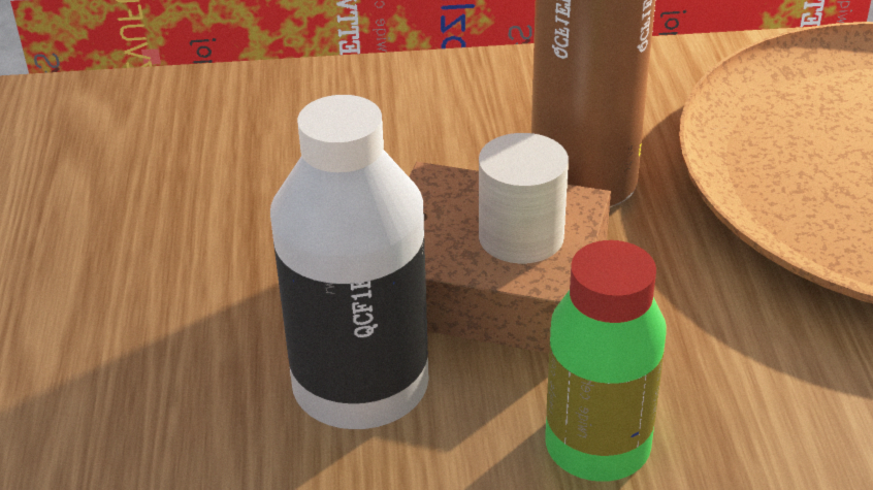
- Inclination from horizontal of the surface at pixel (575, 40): 90 deg
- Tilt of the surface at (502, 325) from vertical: 0 deg
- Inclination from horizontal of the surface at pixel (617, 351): 66 deg
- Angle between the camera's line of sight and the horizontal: 40 deg
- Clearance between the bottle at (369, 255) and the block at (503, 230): 0.5 cm
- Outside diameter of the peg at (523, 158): 3.7 cm
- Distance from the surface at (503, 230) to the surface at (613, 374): 10.3 cm
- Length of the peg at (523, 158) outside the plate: 4.2 cm
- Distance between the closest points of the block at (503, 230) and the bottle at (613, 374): 2.6 cm
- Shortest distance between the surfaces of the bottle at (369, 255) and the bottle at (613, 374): 5.3 cm
